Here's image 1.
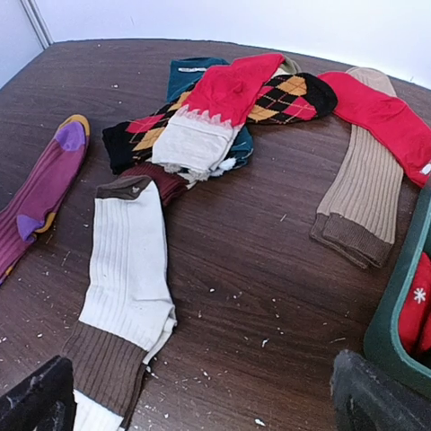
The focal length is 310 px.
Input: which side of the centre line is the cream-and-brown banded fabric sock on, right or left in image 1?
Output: left
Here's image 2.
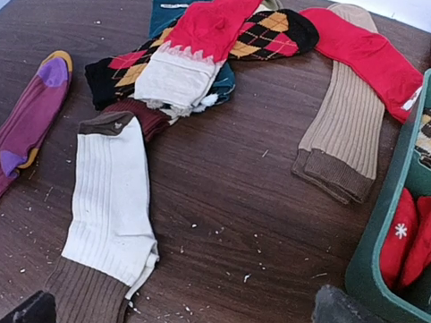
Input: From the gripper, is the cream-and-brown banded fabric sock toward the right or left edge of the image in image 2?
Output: left
